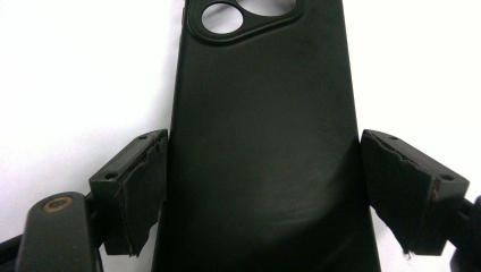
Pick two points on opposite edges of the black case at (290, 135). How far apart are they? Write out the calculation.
True size ≈ 7.3 cm
Endpoints: (170, 135), (357, 136)
Apparent size = √((357 - 170)² + (136 - 135)²) = 187 px
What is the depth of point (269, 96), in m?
0.100
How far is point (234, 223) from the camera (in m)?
0.087
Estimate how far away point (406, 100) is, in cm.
13.1
